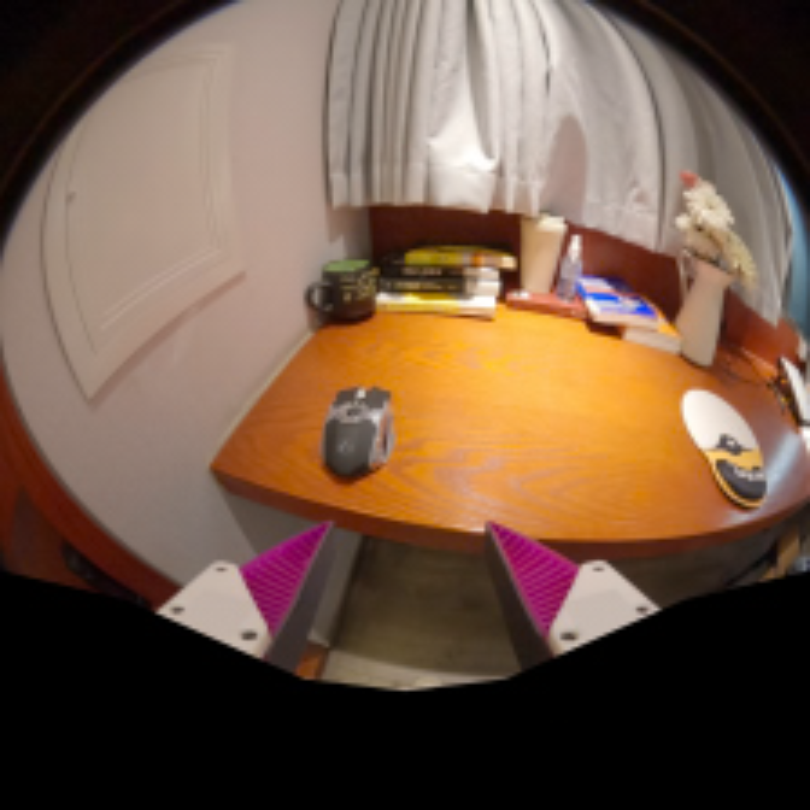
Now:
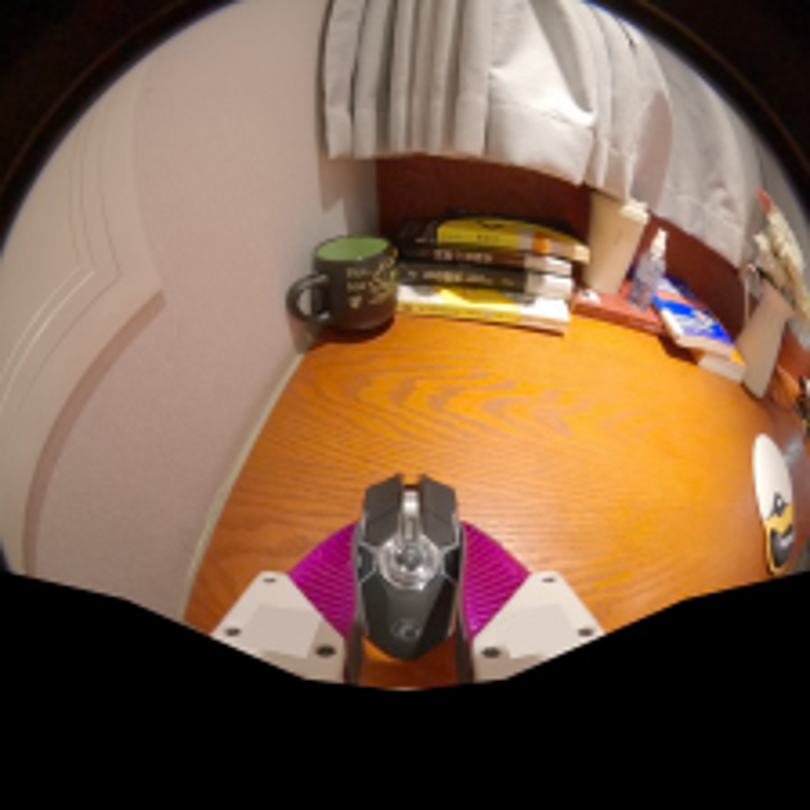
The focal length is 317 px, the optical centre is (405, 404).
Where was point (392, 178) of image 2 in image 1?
[381, 220]
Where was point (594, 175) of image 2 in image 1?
[504, 203]
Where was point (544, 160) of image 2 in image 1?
[461, 201]
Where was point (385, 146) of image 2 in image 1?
[368, 198]
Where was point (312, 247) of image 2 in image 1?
[322, 265]
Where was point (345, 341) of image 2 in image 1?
[341, 325]
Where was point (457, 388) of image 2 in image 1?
[407, 346]
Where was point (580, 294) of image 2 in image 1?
[513, 293]
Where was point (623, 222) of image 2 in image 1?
[542, 235]
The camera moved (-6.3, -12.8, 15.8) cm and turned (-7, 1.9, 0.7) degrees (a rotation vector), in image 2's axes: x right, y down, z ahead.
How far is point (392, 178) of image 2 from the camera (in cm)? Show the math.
In image 1: (381, 220)
Lens distortion: too large to triangulate
Depth by eye ≈ 43.1 cm
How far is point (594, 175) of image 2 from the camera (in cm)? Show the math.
In image 1: (504, 203)
Lens distortion: too large to triangulate
Depth by eye ≈ 22.5 cm
